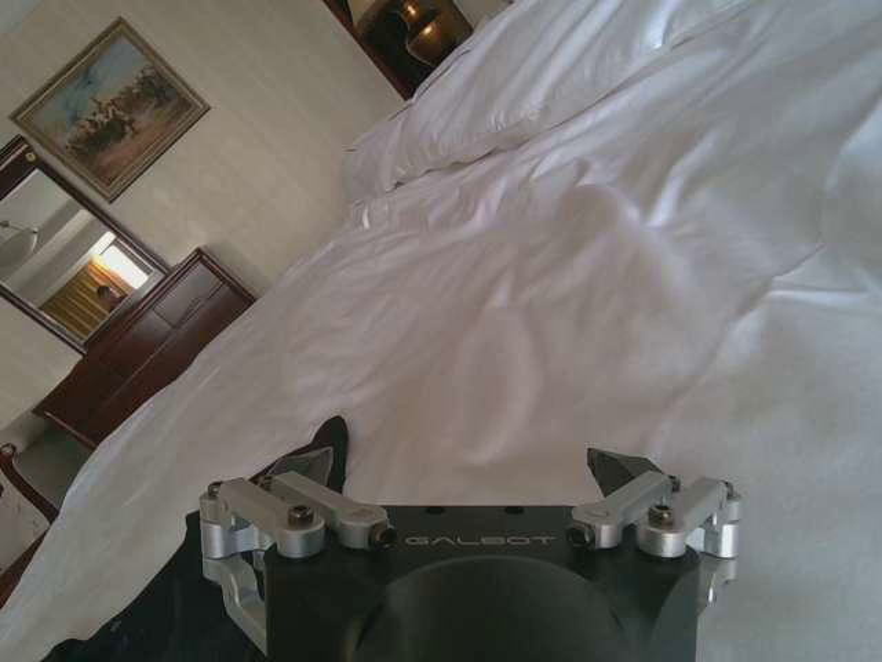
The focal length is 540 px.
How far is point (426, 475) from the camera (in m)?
0.297
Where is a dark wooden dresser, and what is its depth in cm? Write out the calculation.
Location: (155, 338)
Edges: (61, 425), (226, 270)
Span in the image = sqrt((226 - 61)^2 + (425 - 270)^2) = 226 px
Actual span: about 113.1 cm
Depth = focal length * actual span / span in the image = 540 * 113.1 / 226 = 270.2 cm
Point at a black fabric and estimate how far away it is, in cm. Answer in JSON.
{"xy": [175, 621], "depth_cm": 41.2}
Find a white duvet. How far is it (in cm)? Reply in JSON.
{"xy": [644, 269], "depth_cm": 28.0}
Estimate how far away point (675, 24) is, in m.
0.429
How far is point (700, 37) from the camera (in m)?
0.428
